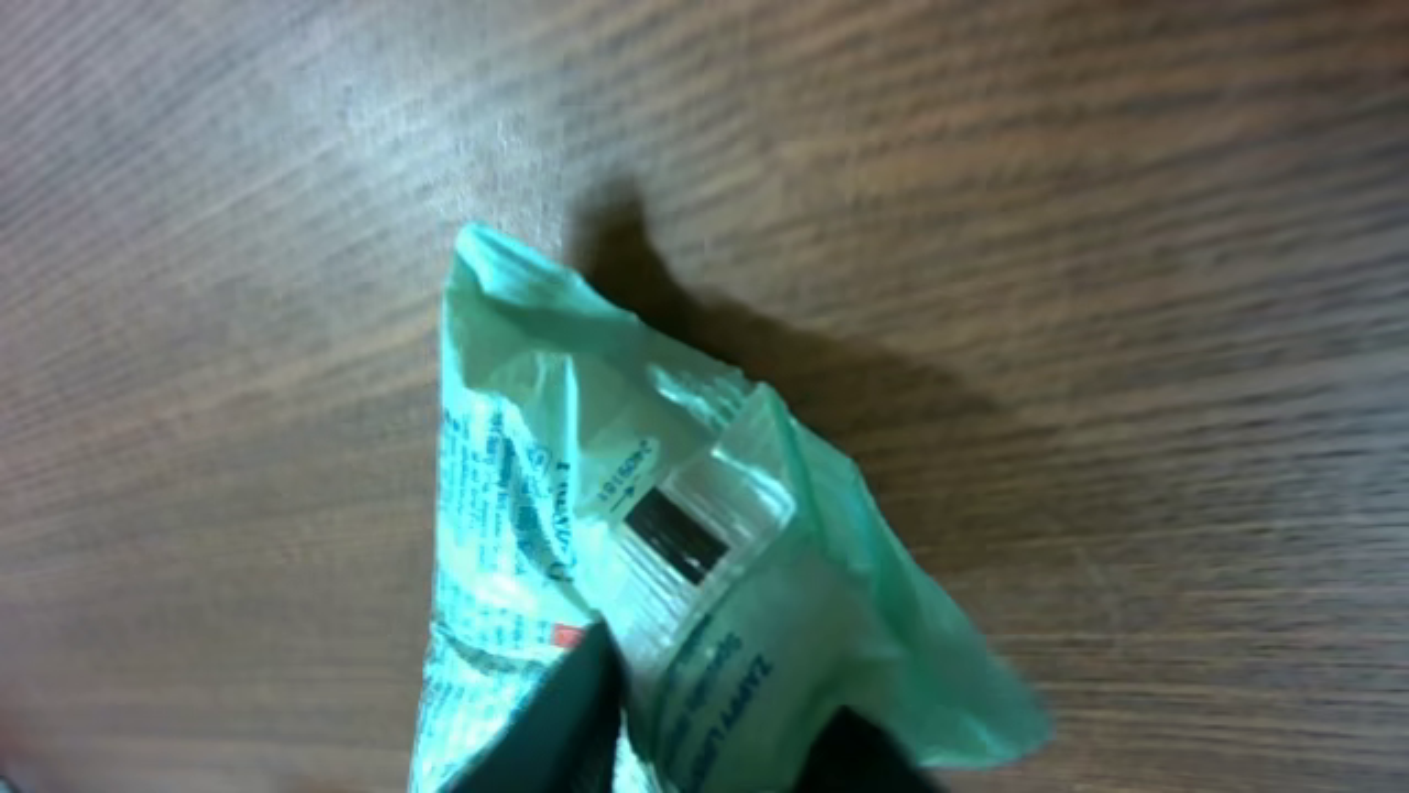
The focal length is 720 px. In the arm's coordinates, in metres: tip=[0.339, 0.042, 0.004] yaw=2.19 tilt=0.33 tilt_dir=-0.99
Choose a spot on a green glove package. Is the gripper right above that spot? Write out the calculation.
Green glove package: at (652, 509)
Where the gripper would land: (733, 578)
Offset right in the picture ≈ -0.002 m
Offset up in the picture ≈ 0.027 m
Picture right, in the arm's axes = (cos(yaw), sin(yaw)) = (cos(2.19), sin(2.19)) = (-0.580, 0.814)
Picture up, in the arm's axes = (-sin(yaw), cos(yaw)) = (-0.814, -0.580)
Move = offset right × picture right + offset up × picture up = -0.002 × (-0.580, 0.814) + 0.027 × (-0.814, -0.580) = (-0.021, -0.017) m
Goal = tip + move = (0.339, 0.042) + (-0.021, -0.017) = (0.318, 0.025) m
Length of the move = √((-0.021)² + (-0.017)²) = 0.027 m
Lined up (within 0.02 m)? 0.027 ≥ 0.02, so no
